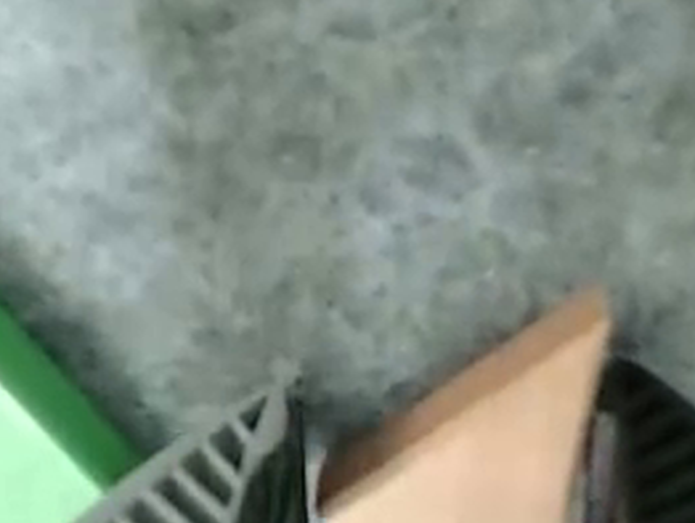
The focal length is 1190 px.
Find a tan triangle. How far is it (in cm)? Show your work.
Pixel: (452, 495)
Endpoints: (348, 447), (568, 495)
Apparent size = √((568 - 348)² + (495 - 447)²) = 225 px
Physical size ≈ 2.2 cm
Depth = focal length × physical size / apparent size = 1190 × 2.2 / 225 = 11.6 cm
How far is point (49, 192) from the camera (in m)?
0.106
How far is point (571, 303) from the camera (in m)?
0.114
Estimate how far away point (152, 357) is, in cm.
11.6
